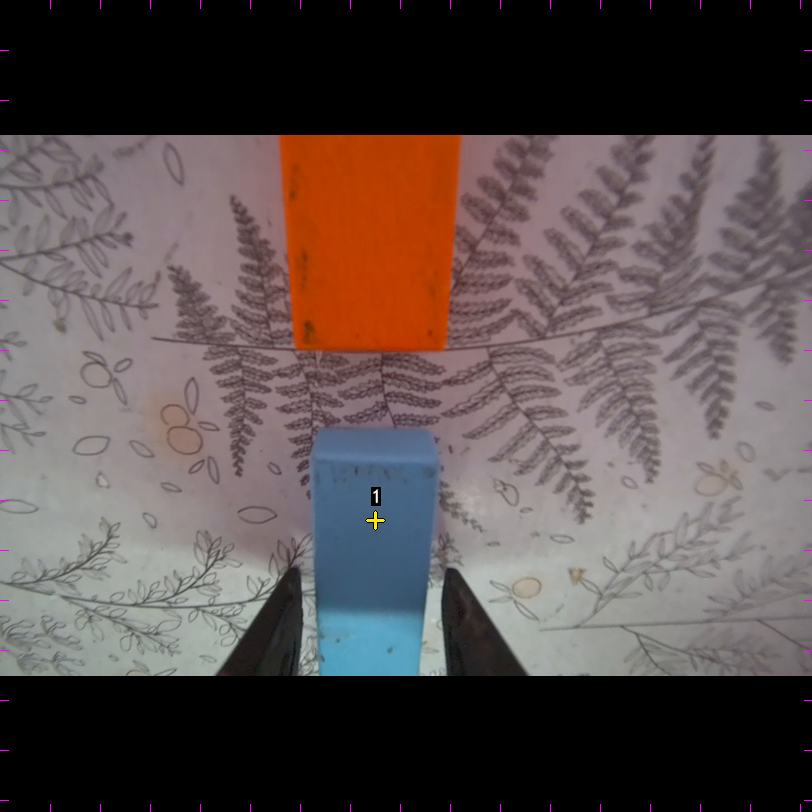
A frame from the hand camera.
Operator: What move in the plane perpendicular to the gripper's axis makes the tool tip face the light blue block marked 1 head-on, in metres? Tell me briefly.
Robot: Shift it 0.000 metres to the left and 0.031 metres up.
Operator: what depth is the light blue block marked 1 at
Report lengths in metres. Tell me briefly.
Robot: Roughly 0.074 metres.
